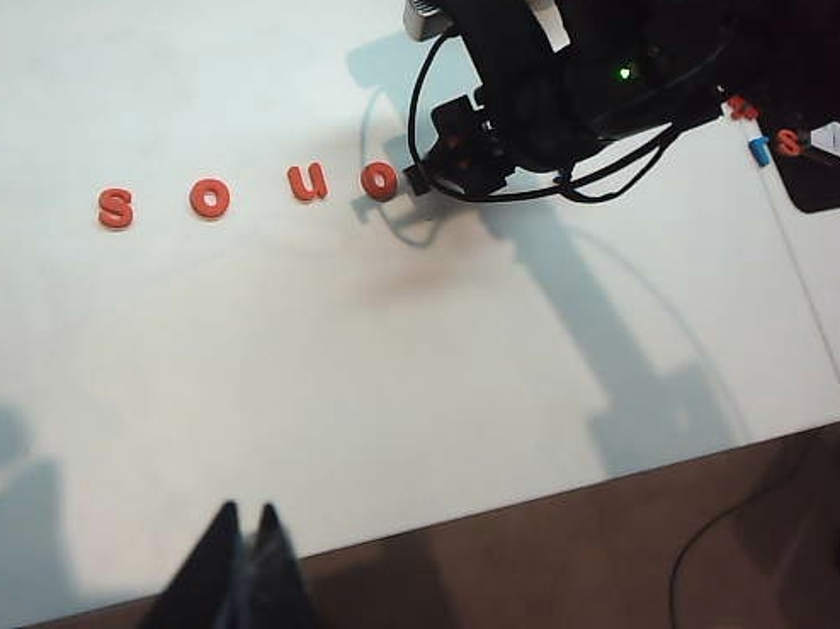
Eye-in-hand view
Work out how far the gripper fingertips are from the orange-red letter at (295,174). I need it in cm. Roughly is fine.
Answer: I'd put it at 41 cm.
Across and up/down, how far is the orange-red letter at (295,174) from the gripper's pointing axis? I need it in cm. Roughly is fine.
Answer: Go 1 cm to the left and 14 cm down.
